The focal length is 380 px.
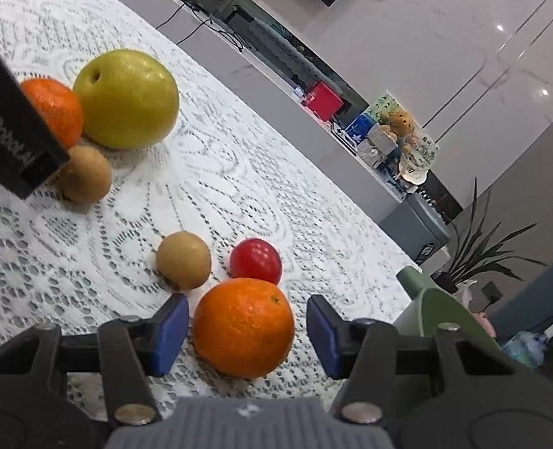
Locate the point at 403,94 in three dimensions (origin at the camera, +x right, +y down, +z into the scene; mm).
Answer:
(592, -592, 1645)

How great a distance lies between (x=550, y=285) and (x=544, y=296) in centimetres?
8.7

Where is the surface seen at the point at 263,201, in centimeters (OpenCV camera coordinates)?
(-1.1, -1.9, 32.2)

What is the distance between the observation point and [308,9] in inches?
59.52

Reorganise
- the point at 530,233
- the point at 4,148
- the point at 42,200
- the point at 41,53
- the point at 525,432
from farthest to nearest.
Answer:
the point at 530,233
the point at 41,53
the point at 42,200
the point at 4,148
the point at 525,432

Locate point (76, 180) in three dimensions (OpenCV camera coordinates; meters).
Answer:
(-0.088, -0.019, 0.154)

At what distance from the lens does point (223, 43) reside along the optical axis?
1.377m

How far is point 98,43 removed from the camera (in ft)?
1.002

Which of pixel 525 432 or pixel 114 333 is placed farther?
pixel 114 333

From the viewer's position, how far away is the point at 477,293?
2.085 metres

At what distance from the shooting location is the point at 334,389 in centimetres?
21.4

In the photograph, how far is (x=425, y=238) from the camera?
1.401 m

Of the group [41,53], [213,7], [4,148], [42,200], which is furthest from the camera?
[213,7]

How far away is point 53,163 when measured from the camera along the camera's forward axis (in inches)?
3.42

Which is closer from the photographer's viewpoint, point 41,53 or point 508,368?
point 508,368

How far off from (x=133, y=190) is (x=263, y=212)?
12.5 cm

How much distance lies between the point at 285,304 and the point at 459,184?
1.895m

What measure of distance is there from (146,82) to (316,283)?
0.185 meters

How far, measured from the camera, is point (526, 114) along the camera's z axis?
1604mm

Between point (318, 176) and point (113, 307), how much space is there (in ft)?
1.287

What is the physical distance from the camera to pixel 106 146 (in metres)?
0.209

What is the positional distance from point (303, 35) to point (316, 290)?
1.565 m

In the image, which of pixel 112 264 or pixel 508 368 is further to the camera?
pixel 112 264
